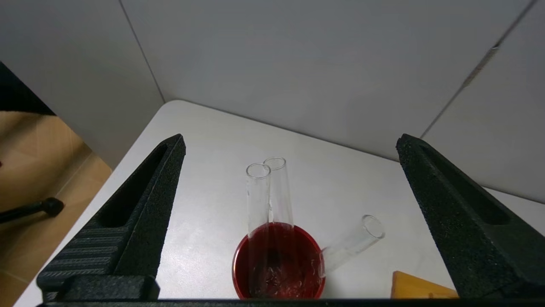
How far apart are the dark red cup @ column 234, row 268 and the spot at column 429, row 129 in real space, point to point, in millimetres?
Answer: approx. 282 mm
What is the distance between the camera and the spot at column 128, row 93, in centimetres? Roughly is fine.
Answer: approx. 52 cm
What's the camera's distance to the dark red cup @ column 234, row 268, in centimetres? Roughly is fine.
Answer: approx. 24 cm
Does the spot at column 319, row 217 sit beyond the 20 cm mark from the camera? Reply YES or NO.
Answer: YES
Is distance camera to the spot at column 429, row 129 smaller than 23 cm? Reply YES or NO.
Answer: NO
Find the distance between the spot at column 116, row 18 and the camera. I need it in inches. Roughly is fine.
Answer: approx. 14 in
